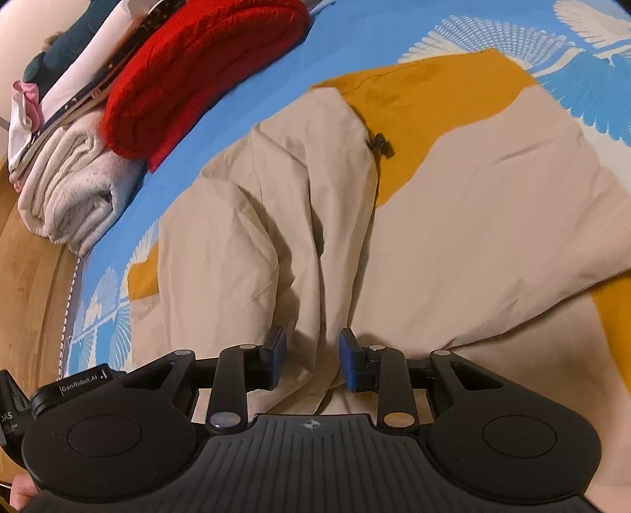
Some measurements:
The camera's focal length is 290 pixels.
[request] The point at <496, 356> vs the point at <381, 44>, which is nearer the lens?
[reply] the point at <496, 356>
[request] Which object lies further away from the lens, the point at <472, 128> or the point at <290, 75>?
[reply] the point at <290, 75>
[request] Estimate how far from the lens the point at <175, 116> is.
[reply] 60.6 centimeters
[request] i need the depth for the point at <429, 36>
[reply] 29.2 centimeters
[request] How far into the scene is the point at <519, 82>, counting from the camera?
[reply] 17.7 centimeters
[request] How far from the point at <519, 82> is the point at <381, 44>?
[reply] 24.7 centimeters
